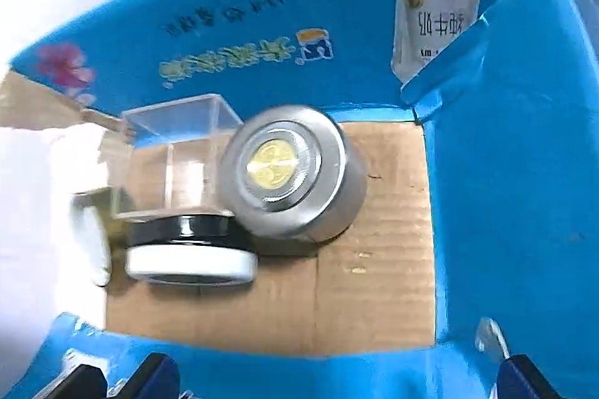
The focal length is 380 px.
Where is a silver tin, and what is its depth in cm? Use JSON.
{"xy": [293, 177], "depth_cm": 16.3}
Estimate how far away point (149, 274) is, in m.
0.17
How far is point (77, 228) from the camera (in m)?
0.20
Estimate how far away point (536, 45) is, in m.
0.12
